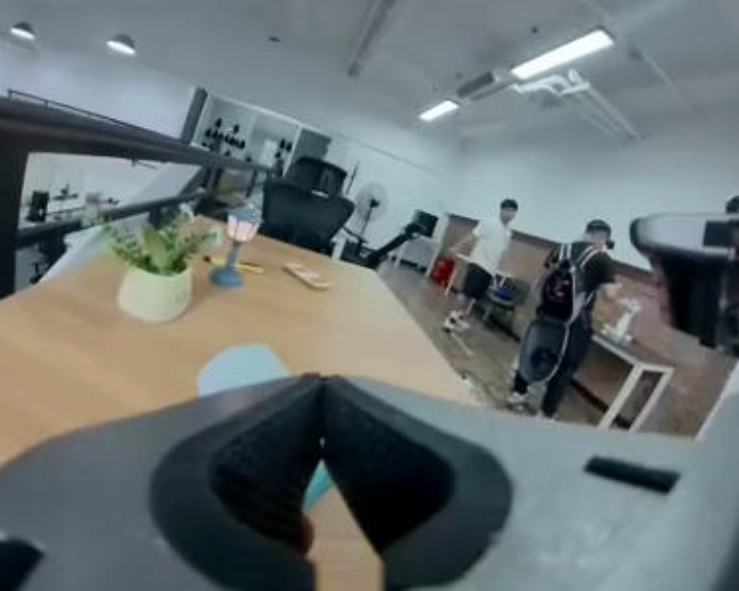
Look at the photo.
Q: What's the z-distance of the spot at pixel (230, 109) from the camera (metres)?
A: about 5.053 m
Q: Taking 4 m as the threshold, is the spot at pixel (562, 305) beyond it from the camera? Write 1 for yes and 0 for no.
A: 0
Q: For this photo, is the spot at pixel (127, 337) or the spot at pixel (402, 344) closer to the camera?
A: the spot at pixel (127, 337)
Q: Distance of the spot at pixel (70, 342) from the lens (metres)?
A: about 0.264 m
